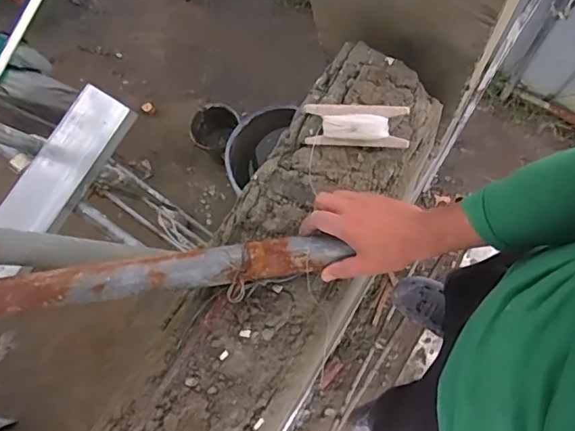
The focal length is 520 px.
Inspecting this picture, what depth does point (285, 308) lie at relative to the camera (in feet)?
2.333

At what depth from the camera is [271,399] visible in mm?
709

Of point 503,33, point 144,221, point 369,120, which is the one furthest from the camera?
point 144,221

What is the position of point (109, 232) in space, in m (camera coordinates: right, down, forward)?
(-0.464, 0.039, 1.445)

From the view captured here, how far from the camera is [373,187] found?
2.357ft

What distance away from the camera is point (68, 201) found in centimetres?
143.2

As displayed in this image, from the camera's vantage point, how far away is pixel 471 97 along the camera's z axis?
56.10 inches

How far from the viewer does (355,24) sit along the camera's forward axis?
0.827 meters

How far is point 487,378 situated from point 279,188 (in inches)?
15.74

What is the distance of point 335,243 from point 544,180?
0.282 metres

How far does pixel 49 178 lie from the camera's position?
1392 mm

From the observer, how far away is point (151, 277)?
26.76 inches

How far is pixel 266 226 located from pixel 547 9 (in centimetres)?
190.4

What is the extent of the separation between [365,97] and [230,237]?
0.897 ft

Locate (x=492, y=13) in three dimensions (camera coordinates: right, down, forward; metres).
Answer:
(0.246, -0.243, 0.577)

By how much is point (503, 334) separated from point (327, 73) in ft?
1.567

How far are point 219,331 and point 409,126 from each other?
1.246ft

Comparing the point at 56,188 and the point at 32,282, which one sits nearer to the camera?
the point at 32,282

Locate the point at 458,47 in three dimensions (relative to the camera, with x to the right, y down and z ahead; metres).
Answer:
(0.246, -0.241, 0.696)

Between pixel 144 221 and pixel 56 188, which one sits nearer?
pixel 56 188

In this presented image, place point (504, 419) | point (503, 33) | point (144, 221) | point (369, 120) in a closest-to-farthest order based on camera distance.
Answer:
point (504, 419) < point (369, 120) < point (503, 33) < point (144, 221)

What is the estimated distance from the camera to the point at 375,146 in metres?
0.696

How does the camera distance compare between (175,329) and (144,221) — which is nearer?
(175,329)
